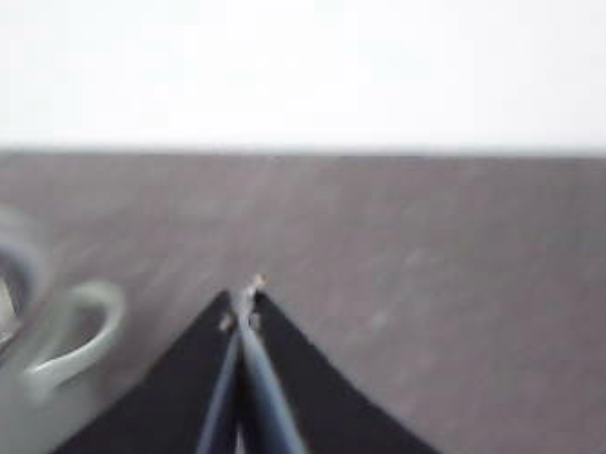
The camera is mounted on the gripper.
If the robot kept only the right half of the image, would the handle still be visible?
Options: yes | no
no
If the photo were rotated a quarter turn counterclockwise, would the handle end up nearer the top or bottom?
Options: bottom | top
bottom
